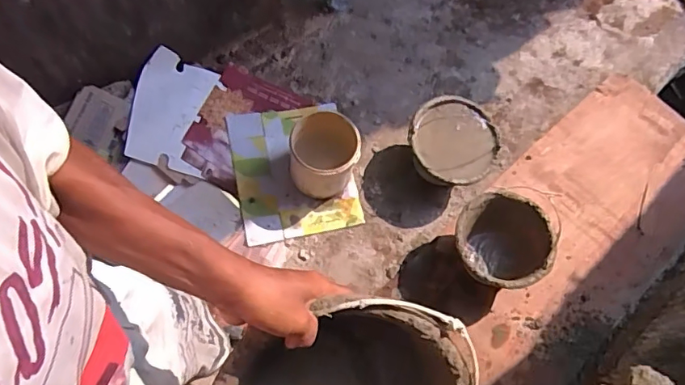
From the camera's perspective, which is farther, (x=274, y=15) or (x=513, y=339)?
(x=274, y=15)

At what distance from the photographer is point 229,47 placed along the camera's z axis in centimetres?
156.5

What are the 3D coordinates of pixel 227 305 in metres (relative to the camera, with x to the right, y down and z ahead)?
(-0.096, 0.094, 0.438)

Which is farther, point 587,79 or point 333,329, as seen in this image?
point 587,79

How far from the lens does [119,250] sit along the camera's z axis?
0.433 metres

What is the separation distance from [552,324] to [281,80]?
1029 millimetres

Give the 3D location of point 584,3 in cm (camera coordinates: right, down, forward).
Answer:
(80.5, -62.7, 174.7)

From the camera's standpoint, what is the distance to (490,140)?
1404 mm

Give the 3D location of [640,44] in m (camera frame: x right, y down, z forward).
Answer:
(0.960, -0.476, 1.695)

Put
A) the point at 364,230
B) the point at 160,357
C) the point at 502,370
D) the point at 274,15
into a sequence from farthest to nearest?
the point at 274,15 > the point at 364,230 > the point at 502,370 > the point at 160,357

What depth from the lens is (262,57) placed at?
1.604 meters

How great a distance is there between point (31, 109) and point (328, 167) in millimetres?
909

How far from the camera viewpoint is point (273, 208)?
1.447 m

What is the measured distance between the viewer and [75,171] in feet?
1.361

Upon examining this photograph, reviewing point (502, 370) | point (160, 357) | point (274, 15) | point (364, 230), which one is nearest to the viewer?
point (160, 357)

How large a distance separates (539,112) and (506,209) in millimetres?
376

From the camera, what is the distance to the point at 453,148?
1394 mm

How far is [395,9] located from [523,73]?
45.8 cm

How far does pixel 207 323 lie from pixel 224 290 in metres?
0.427

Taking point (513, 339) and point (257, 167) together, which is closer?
point (513, 339)

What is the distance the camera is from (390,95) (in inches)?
62.66

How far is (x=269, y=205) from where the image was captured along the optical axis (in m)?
1.452

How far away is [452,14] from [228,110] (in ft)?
2.604
